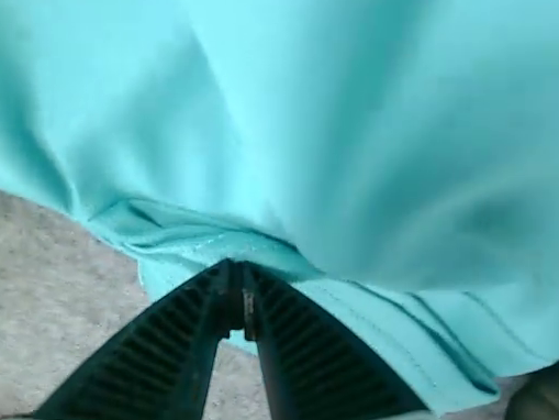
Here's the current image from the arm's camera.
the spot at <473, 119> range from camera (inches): 4.1
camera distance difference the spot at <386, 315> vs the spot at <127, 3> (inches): 1.7
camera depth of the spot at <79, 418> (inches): 3.2
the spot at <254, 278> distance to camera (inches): 4.8
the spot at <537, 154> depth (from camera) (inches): 4.1
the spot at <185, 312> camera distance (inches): 4.3
